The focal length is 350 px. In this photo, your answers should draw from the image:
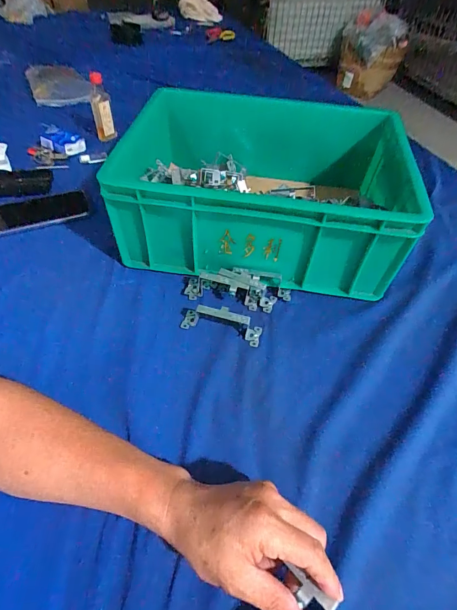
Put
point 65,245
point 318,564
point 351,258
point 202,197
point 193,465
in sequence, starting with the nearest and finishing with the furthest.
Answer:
point 318,564 < point 193,465 < point 202,197 < point 351,258 < point 65,245

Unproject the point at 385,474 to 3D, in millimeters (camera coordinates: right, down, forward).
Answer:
(158, 172, 345)

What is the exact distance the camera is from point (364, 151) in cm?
63.6

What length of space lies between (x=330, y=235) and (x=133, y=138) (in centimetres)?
46.7

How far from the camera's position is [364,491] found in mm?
337

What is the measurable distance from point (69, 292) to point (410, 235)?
1.504ft

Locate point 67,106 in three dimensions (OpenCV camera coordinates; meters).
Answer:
(-0.364, -0.447, 0.806)

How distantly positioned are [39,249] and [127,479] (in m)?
0.398

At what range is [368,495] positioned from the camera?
33.5 cm

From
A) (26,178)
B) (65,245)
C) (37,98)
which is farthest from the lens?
(37,98)

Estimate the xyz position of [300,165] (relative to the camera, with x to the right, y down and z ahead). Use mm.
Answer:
(137, -267, 684)

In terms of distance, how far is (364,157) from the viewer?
0.644m

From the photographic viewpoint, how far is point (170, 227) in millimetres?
475

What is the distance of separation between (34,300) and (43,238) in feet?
0.388

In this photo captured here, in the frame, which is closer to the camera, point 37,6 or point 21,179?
point 21,179

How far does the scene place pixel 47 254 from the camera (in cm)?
53.2

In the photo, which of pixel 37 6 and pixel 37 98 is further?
pixel 37 6

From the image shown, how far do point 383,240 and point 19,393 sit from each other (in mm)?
434

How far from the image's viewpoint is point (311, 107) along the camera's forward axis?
586 mm

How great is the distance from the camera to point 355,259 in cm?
46.3

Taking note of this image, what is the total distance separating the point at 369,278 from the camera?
0.484 metres

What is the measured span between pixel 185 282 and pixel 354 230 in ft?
0.777
